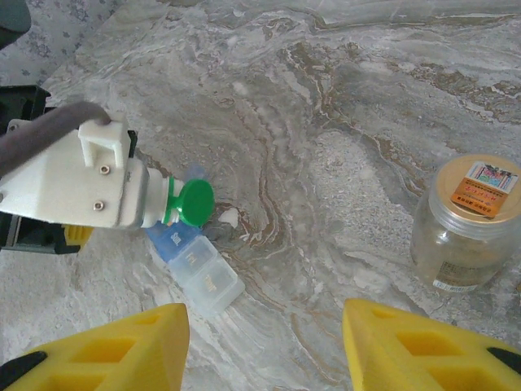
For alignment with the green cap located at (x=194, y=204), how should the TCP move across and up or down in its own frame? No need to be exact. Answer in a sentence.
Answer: Go 6 centimetres to the left and 4 centimetres down.
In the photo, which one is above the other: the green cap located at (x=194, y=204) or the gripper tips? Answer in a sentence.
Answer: The green cap located at (x=194, y=204) appears above the gripper tips in the photo.
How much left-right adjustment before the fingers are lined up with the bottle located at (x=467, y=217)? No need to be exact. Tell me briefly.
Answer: Something like 9 centimetres to the right.
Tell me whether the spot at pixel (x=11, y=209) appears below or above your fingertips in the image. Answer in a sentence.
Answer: The spot at pixel (x=11, y=209) appears above the fingertips in the image.
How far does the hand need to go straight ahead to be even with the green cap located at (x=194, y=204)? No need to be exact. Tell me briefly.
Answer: 16 centimetres more.
